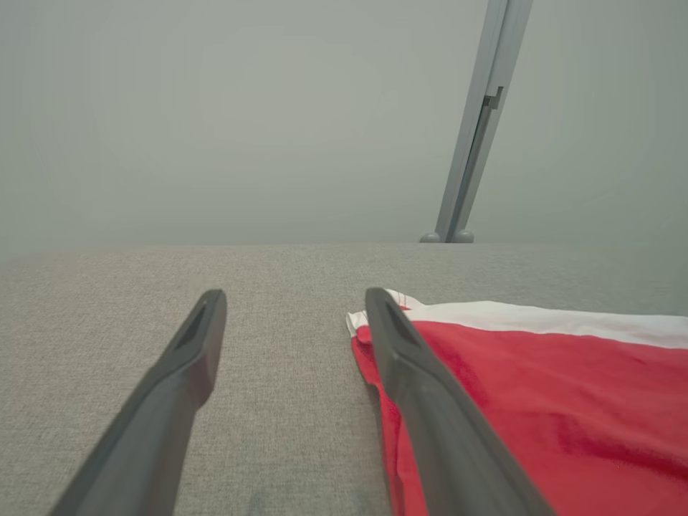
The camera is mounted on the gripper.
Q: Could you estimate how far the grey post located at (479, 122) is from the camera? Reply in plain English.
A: The distance between the lens and the grey post located at (479, 122) is 64.6 centimetres.
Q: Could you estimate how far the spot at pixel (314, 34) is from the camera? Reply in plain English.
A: The distance between the lens and the spot at pixel (314, 34) is 53.3 centimetres.
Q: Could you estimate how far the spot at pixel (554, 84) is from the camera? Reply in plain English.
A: The distance between the lens and the spot at pixel (554, 84) is 63.2 centimetres.
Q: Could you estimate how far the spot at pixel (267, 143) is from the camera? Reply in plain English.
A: The distance between the lens and the spot at pixel (267, 143) is 59.5 centimetres.
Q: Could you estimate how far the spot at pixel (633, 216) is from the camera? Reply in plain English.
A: The distance between the lens and the spot at pixel (633, 216) is 77.8 centimetres.
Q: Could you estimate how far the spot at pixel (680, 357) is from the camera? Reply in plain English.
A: The distance between the lens and the spot at pixel (680, 357) is 25.5 centimetres.
